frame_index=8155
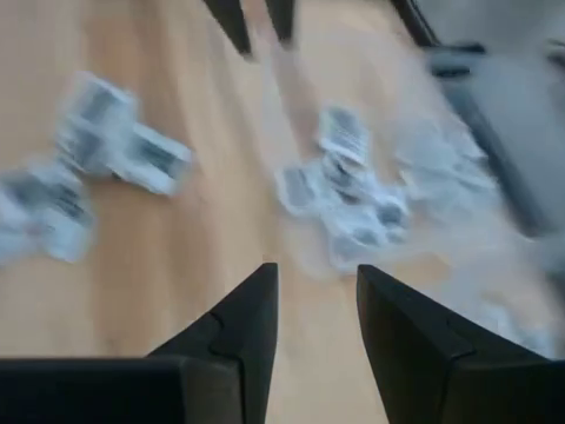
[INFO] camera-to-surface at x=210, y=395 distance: 1.7 in.
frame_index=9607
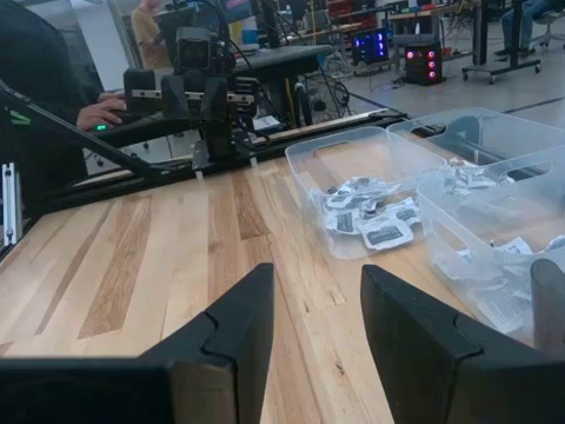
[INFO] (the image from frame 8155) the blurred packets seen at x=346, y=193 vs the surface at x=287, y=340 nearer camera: The surface at x=287, y=340.
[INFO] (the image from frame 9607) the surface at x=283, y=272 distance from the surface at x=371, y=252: 3.7 in.
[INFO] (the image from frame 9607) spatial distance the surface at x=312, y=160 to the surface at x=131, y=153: 14.1 in.
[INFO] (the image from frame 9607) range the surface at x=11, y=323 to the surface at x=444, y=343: 18.3 in.
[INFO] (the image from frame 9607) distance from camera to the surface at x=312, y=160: 26.1 in.
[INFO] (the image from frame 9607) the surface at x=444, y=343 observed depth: 2.5 in.
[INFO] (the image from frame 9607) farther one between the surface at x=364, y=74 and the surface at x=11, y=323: The surface at x=364, y=74.
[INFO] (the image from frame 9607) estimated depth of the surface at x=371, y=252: 15.5 in.
